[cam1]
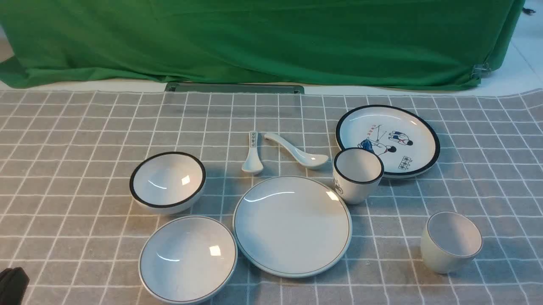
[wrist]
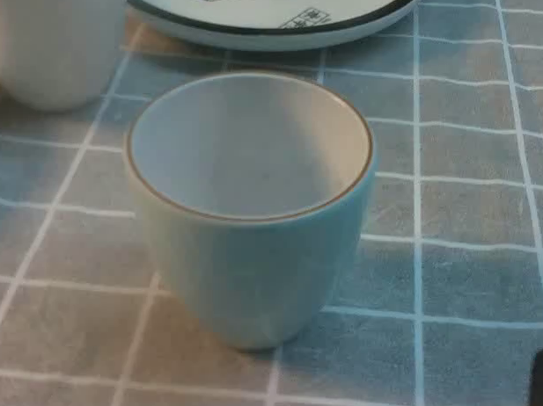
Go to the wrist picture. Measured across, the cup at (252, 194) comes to 7.7 centimeters.
